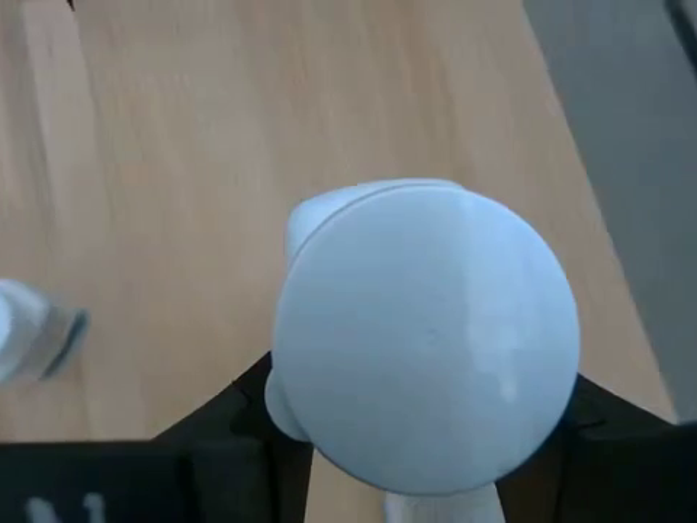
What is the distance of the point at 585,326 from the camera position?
191mm

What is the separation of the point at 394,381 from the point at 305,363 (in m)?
0.012

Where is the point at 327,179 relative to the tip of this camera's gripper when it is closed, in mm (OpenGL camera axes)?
(-17, 52, -77)

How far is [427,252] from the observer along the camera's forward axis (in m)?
0.066

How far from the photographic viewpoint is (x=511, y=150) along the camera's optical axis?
202mm

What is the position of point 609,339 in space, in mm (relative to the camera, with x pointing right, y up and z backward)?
(106, -32, -191)

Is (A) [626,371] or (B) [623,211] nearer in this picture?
(A) [626,371]

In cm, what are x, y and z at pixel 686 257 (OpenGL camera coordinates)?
(82.3, 0.9, -115.0)

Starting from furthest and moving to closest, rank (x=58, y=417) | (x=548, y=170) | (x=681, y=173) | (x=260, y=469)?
(x=681, y=173) → (x=58, y=417) → (x=548, y=170) → (x=260, y=469)

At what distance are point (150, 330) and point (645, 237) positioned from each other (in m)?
1.259

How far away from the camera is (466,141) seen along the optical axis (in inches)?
7.86

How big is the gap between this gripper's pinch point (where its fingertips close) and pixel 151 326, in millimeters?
96

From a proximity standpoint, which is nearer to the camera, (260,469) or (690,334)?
(260,469)

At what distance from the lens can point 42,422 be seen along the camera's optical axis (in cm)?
28.2

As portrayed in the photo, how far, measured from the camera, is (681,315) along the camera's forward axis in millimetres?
1116

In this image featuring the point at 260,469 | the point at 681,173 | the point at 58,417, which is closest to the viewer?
the point at 260,469

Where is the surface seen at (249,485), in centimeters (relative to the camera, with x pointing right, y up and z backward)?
(-1.2, -2.7, -5.5)

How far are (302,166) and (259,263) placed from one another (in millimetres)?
43

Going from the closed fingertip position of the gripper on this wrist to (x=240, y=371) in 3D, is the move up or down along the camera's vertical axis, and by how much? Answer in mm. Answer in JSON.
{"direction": "down", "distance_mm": 19}

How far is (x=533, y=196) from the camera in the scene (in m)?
0.199

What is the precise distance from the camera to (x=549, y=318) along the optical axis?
2.60 inches

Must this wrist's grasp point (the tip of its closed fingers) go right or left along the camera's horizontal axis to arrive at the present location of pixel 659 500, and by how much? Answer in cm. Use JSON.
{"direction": "right", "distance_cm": 2.3}

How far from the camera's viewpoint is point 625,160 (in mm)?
1182

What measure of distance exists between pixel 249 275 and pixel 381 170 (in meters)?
0.067

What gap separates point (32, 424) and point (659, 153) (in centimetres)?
140.0

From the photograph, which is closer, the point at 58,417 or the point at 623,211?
the point at 58,417

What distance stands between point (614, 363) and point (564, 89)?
120.0 centimetres
